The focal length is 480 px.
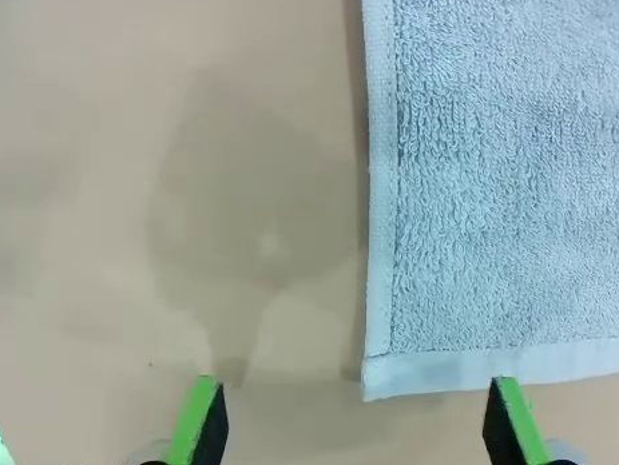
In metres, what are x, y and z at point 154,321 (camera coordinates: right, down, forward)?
(-0.050, 0.028, 0.148)

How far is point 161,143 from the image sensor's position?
5.06 inches

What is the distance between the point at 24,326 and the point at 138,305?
0.156 ft

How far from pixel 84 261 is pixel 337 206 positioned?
8.0 cm

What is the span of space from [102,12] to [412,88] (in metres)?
0.087

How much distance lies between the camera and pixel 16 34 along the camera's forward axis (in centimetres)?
11.5

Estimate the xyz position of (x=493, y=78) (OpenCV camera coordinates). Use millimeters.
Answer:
(50, -43, 122)

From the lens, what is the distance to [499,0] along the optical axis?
11.5 cm

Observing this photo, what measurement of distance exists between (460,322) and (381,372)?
0.031 m

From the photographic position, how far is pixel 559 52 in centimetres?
11.9

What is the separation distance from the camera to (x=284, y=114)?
126 mm

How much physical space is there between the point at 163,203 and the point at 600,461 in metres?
0.214

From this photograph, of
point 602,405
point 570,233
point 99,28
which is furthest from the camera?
point 602,405

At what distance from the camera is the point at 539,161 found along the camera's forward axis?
0.426ft

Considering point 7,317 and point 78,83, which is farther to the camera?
point 7,317

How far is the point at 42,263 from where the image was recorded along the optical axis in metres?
0.140

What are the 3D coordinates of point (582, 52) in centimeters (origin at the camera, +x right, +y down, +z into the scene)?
(7.8, -5.4, 11.9)

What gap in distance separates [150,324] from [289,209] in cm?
5.9

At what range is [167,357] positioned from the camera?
0.500 feet

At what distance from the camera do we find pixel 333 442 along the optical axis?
166 millimetres

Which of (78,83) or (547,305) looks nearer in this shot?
(78,83)

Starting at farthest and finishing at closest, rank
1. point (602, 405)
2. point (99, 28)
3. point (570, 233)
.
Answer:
point (602, 405), point (570, 233), point (99, 28)
